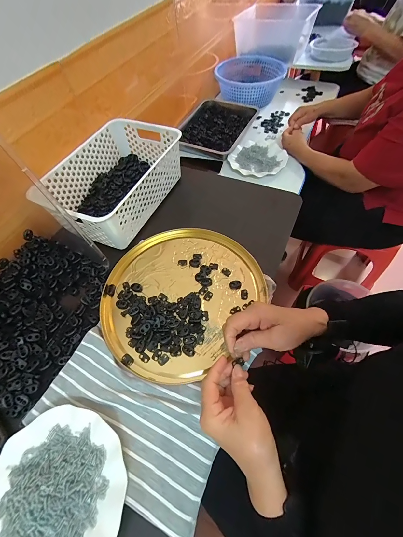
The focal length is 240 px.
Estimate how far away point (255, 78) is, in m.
0.94
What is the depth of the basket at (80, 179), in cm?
54.8
